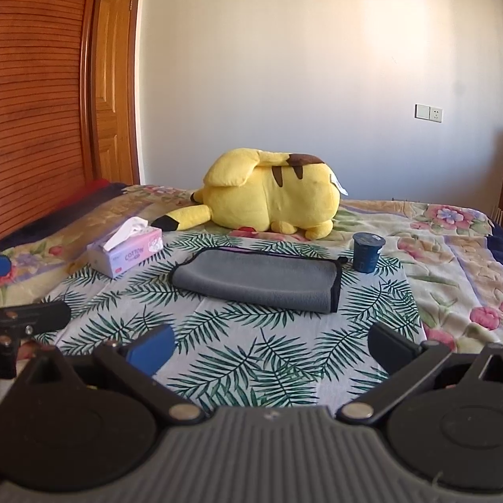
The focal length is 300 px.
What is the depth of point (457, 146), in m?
1.420
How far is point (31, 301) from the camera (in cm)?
44.0
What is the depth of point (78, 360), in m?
0.076
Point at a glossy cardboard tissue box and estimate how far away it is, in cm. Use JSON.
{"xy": [113, 262], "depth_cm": 51.2}
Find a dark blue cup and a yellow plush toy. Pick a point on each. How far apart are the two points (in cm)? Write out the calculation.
Dark blue cup: at (367, 244), depth ≈ 55.4 cm
Yellow plush toy: at (261, 190), depth ≈ 77.3 cm
Difference in the image plane ≈ 26.3 cm
Depth difference = 77.3 - 55.4 = 21.9 cm
Total distance = √(difference in the image plane² + depth difference²) = √(26.3² + 21.9²) = 34.2 cm
